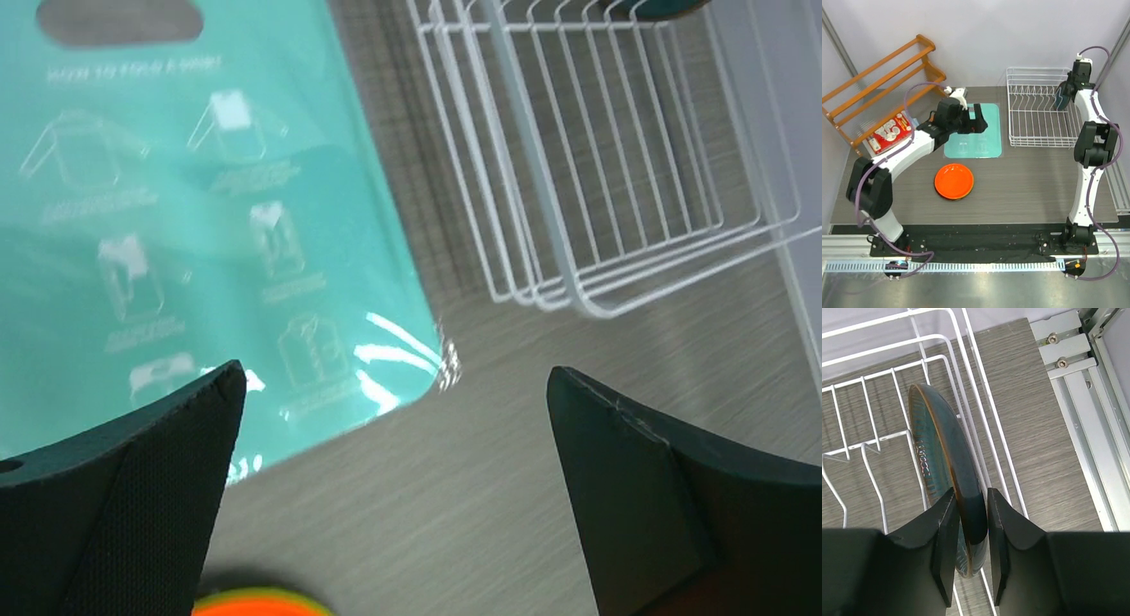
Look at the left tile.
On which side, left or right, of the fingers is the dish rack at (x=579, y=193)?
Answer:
My answer: right.
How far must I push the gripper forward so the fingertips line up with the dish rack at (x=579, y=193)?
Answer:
Something like 25.9 centimetres.
